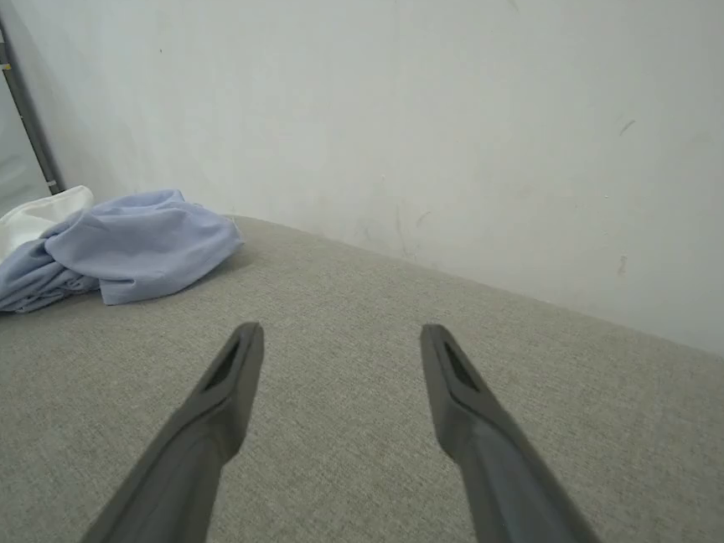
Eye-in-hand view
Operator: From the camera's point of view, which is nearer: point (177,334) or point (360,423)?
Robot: Point (360,423).
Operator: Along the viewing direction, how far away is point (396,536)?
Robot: 6.5 inches.
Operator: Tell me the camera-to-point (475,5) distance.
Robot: 15.6 inches.
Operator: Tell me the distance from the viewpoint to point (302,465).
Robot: 7.7 inches.
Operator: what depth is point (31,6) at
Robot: 39.3 inches.
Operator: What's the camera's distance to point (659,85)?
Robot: 13.3 inches.
